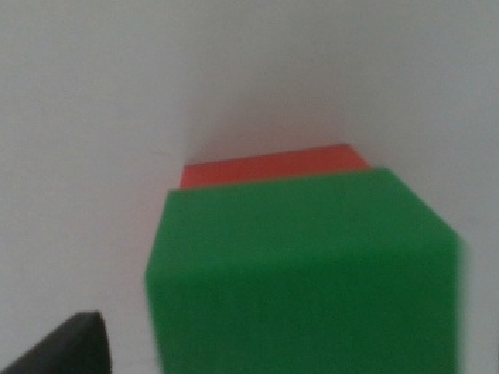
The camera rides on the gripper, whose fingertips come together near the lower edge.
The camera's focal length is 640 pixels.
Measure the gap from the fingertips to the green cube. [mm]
18 mm
